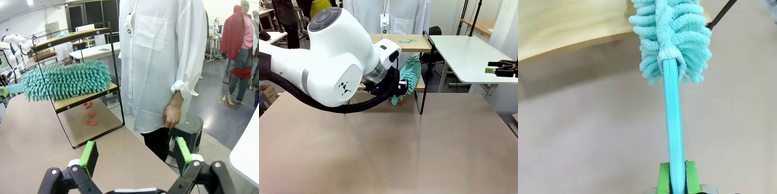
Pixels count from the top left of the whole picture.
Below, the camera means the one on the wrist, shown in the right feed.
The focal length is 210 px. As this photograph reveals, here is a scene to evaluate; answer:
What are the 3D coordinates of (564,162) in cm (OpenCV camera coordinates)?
(-14.8, 11.1, 32.7)

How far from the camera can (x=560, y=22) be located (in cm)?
22.5

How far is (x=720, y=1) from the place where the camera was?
0.52 meters

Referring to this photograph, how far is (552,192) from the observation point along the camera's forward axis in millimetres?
307

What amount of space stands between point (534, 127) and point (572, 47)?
7.67 inches

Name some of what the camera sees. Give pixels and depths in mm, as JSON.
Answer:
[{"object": "teal fluffy duster", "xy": [670, 26], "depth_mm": 127}]

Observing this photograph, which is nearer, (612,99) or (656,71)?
(656,71)

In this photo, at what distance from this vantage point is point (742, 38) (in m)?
0.49

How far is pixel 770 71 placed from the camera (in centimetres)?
48.4

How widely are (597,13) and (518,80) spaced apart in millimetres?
231

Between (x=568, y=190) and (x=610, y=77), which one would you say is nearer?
(x=568, y=190)

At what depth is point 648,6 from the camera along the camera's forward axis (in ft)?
0.45

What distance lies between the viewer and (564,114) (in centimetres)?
35.1

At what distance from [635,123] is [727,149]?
0.20m

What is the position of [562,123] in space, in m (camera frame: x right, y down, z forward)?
(-0.154, 0.044, 0.346)

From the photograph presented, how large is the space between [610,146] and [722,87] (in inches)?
10.52

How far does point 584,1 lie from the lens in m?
0.24

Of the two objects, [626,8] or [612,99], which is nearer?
[626,8]
